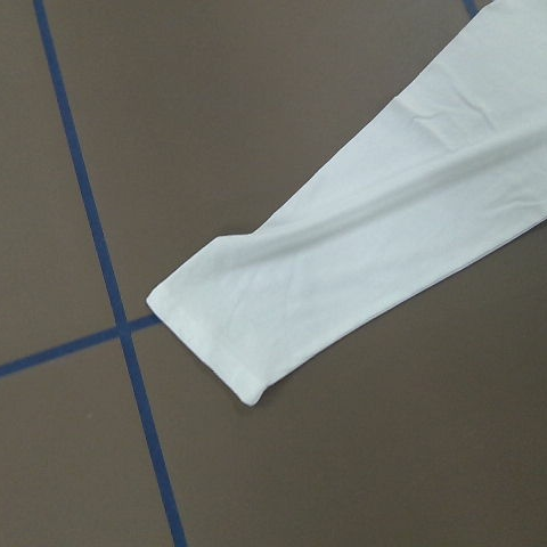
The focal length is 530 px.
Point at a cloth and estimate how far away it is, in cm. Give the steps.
Location: (511, 128)
Edge pixels: (370, 122), (461, 268)
Apparent size = √((461 − 370)² + (268 − 122)²) = 172 px
Real size ≈ 15.7 cm
Distance = focal length × real size / apparent size = 530 × 15.7 / 172 = 48.4 cm
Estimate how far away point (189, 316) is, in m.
0.462
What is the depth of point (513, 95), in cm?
49.4
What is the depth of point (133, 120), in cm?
50.2
